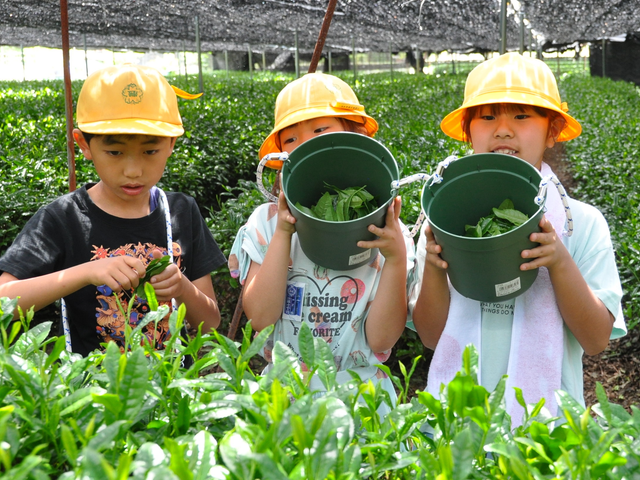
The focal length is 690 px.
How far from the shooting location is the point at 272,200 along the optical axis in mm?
1896

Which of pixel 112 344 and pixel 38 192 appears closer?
pixel 112 344

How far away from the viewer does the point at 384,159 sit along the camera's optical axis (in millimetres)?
1684

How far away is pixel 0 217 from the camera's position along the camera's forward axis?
3713mm

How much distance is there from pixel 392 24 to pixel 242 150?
1165 centimetres

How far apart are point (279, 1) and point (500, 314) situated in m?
10.7

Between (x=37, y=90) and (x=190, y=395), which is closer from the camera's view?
(x=190, y=395)

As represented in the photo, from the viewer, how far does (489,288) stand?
152 centimetres

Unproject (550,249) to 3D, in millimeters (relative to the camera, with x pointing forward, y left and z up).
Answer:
(1442, -488, -19)

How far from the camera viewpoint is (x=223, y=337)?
1.16 meters

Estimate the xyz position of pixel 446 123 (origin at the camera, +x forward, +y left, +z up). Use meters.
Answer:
(2.11, -0.39, 0.36)

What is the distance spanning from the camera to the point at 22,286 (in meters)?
1.75

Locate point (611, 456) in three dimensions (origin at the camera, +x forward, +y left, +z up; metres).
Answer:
(0.84, -0.36, -0.27)

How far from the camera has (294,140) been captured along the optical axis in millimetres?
1962

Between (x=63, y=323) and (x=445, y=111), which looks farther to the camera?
(x=445, y=111)

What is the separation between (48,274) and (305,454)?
47.6 inches

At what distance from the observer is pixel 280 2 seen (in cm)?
1155

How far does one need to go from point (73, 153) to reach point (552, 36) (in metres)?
24.0

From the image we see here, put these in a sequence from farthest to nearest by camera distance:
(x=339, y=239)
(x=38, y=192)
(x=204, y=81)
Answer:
1. (x=204, y=81)
2. (x=38, y=192)
3. (x=339, y=239)

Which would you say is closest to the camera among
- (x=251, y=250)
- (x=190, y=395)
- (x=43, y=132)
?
(x=190, y=395)

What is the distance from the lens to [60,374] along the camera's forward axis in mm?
1140

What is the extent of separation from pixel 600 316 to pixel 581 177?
5.20 metres

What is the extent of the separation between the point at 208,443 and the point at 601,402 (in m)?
0.52
